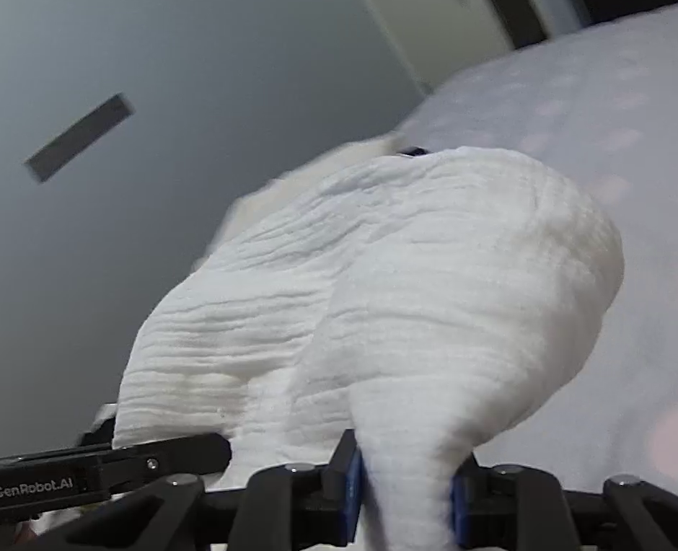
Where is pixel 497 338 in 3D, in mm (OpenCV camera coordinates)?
(35, 14, 117)

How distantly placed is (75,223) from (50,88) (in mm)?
429

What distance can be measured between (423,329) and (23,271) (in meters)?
1.552

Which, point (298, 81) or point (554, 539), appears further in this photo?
point (298, 81)

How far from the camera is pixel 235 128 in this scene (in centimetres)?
178.0

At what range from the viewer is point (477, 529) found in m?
0.088

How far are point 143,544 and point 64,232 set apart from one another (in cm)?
159.1

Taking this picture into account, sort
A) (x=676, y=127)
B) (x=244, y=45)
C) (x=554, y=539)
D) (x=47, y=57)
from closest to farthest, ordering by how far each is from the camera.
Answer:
(x=554, y=539), (x=676, y=127), (x=47, y=57), (x=244, y=45)

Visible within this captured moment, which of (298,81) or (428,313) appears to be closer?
(428,313)

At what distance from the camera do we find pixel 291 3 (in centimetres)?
190.4

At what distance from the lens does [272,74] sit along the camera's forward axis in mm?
1861

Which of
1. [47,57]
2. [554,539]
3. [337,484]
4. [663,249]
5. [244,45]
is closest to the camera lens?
[554,539]

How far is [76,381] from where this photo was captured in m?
1.445

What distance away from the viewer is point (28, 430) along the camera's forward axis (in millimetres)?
1337

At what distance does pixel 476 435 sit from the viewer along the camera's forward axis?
0.110m

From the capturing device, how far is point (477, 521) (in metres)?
0.088

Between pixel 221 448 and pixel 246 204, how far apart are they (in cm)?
54.7

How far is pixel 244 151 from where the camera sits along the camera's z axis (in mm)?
1799

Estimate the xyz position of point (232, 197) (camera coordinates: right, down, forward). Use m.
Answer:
(-0.356, -0.262, 1.771)

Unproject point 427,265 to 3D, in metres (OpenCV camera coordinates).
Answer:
(0.022, -0.003, 0.134)

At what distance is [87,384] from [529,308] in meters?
1.594

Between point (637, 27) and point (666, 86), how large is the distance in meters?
0.443

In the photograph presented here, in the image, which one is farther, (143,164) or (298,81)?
(298,81)
